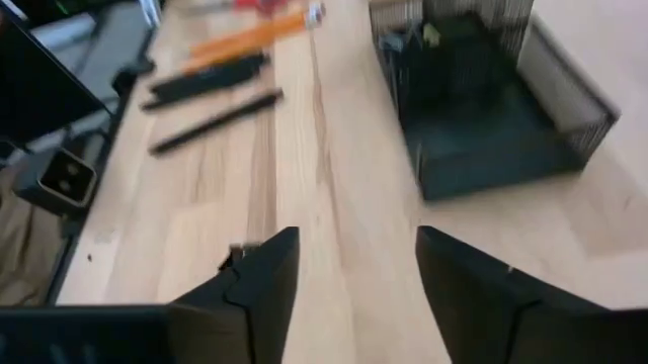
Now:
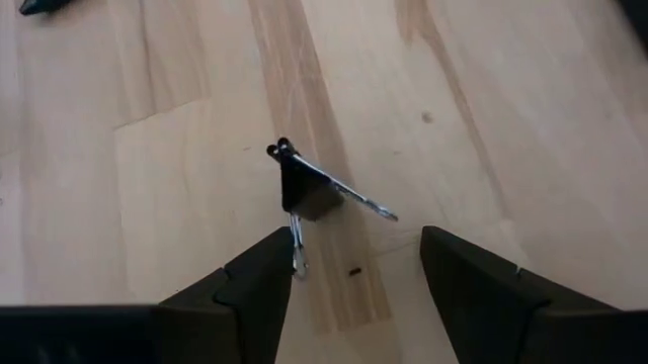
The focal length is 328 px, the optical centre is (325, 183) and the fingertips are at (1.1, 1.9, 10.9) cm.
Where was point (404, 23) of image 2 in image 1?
[319, 174]
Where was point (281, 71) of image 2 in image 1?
[258, 192]
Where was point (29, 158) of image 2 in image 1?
[129, 225]
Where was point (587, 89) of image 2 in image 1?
[393, 209]
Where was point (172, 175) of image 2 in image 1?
[194, 239]
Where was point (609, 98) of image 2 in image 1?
[401, 214]
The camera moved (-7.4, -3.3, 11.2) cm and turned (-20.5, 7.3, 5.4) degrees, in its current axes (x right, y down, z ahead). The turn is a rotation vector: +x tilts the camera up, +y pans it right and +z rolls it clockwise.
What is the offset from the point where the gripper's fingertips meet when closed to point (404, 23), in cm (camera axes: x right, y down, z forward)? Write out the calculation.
In image 1: (319, 174)
Lens distortion: small
Without the rotation = (319, 174) rotated by (20.5, -7.3, -5.4) degrees = (267, 52)
Parallax in x = 267 − 404 = -137 px
Pixels from centre = 267 − 325 = -58 px
Depth = (focal length × move right − pixels from centre × move ahead) / parallax = (328 × (-7.4) − (-58) × 11.2) / (-137) = (-2427.2 − (-649.6)) / (-137) = -1777.6 / (-137) = 13.0 cm
Right of the camera = (x − centre x) × depth / focal length = (404 − 325) × 13.0 / 328 = 3.1 cm
Down from the camera = (y − centre y) × depth / focal length = (23 − 183) × 13.0 / 328 = -6.3 cm
Offset = (right, down, depth) − fingertips = (3.1, -6.3, 13.0) − (1.1, 1.9, 10.9) = (2.0, -8.2, 2.1) cm
If I closed now, would that point be between the fingertips? no
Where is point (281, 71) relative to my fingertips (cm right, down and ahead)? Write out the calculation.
In image 1: (258, 192)
Lens distortion: small
Without the rotation = (258, 192) rotated by (20.5, -7.3, -5.4) degrees = (203, 78)
Parallax in x = 203 − 281 = -78 px
Pixels from centre = 203 − 325 = -122 px
Depth = (focal length × move right − pixels from centre × move ahead) / parallax = (328 × (-7.4) − (-122) × 11.2) / (-78) = (-2427.2 − (-1366.4)) / (-78) = -1060.8 / (-78) = 13.6 cm
Right of the camera = (x − centre x) × depth / focal length = (281 − 325) × 13.6 / 328 = -1.8 cm
Down from the camera = (y − centre y) × depth / focal length = (71 − 183) × 13.6 / 328 = -4.6 cm
Offset = (right, down, depth) − fingertips = (-1.8, -4.6, 13.6) − (1.1, 1.9, 10.9) = (-2.9, -6.5, 2.7) cm
If I closed now, would that point be between the fingertips? no
